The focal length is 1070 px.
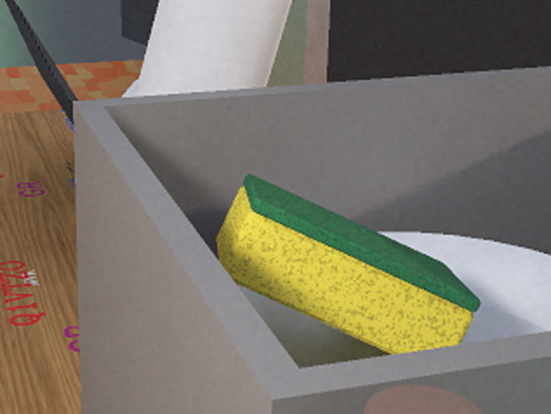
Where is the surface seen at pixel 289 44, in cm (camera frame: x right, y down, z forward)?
(3.1, -36.8, 241.4)

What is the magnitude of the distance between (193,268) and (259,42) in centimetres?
32.2

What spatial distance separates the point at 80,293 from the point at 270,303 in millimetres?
112

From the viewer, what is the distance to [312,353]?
52.0cm

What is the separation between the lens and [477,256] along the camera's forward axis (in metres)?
0.605

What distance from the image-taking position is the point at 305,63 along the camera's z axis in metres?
2.335

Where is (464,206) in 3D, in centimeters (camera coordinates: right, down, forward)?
(11.3, -0.1, 65.5)

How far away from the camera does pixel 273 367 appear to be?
0.315m

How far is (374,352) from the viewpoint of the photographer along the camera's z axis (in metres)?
0.525

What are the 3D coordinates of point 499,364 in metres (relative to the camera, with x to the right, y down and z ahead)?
(0.065, 0.045, 0.323)

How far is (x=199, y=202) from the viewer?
59.1 centimetres

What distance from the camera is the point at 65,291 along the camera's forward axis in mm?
839

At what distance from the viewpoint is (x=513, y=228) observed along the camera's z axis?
2.212 ft

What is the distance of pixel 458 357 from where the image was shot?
0.326m
